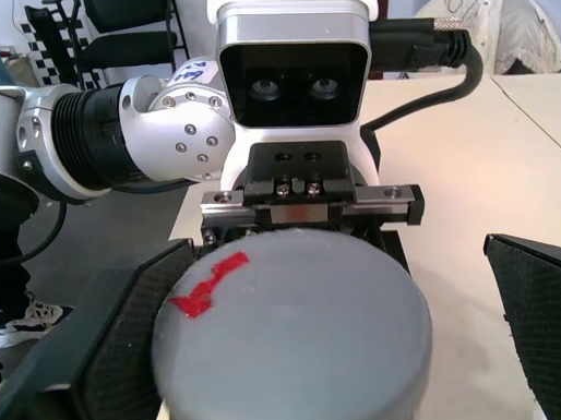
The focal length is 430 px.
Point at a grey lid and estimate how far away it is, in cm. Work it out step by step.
Location: (305, 360)
Edges: (153, 348), (430, 348)
Apparent size = 430 - 153 = 277 px
Real size ~ 4.7 cm
Distance = focal length * real size / apparent size = 430 * 4.7 / 277 = 7.3 cm
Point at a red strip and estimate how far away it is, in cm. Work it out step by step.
Location: (195, 304)
Edges: (181, 309), (248, 260)
Apparent size = sqrt((248 - 181)**2 + (309 - 260)**2) = 83 px
Real size ~ 1.6 cm
Distance = focal length * real size / apparent size = 430 * 1.6 / 83 = 8.3 cm
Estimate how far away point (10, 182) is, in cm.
24.0
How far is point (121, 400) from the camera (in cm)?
6.2
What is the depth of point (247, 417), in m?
0.063
